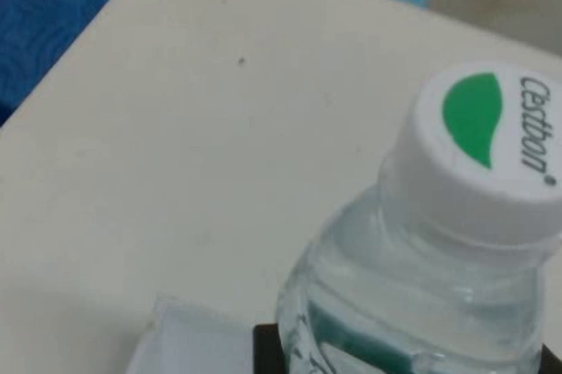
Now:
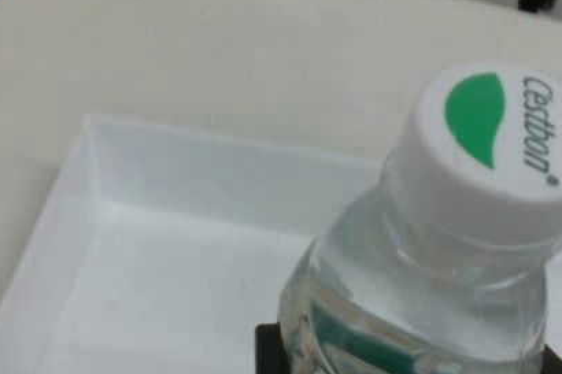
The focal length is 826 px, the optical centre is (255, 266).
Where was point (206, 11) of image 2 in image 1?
[332, 93]
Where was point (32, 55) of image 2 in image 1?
[100, 143]
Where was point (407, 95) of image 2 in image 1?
out of view
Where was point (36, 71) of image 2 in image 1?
[103, 169]
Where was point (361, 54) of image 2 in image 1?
hidden
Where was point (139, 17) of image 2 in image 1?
[243, 95]
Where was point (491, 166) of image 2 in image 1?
moved
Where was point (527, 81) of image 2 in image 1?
moved
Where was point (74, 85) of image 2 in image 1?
[151, 193]
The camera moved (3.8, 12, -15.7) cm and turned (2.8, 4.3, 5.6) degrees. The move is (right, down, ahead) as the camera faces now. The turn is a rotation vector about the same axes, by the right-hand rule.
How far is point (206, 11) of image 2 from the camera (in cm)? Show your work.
Match in image 1: (332, 93)
Lens distortion: small
Corrected for the turn = (332, 93) rotated by (-2.8, -4.3, -5.6) degrees = (254, 132)
Parallax in y = 132 - 11 = 121 px
Pixels from centre = 132 - 266 = -134 px
Depth = (focal length · move down - pixels from centre · move ahead) / parallax = (826 · 12 - (-134) · (-15.7)) / 121 = (9912 - 2103.8) / 121 = 7808.2 / 121 = 64.5 cm
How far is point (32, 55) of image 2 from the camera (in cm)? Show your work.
Match in image 1: (100, 143)
Lens distortion: small
Corrected for the turn = (100, 143) rotated by (-2.8, -4.3, -5.6) degrees = (26, 201)
Parallax in y = 201 - 55 = 146 px
Pixels from centre = 201 - 266 = -65 px
Depth = (focal length · move down - pixels from centre · move ahead) / parallax = (826 · 12 - (-65) · (-15.7)) / 146 = (9912 - 1020.5) / 146 = 8891.5 / 146 = 60.9 cm
